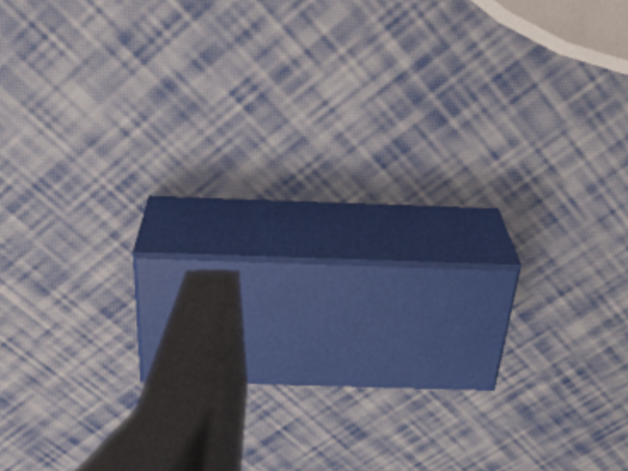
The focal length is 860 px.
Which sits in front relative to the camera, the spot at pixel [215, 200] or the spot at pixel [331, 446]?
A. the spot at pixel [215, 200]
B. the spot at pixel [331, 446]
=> A
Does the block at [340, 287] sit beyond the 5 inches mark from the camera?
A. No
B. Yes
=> B
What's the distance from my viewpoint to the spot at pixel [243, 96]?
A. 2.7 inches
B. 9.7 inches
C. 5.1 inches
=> B
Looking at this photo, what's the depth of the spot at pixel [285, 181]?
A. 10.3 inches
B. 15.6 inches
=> A
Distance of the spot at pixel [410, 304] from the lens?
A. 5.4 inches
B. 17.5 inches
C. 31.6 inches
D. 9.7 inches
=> D
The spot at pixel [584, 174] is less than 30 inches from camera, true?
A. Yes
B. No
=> A
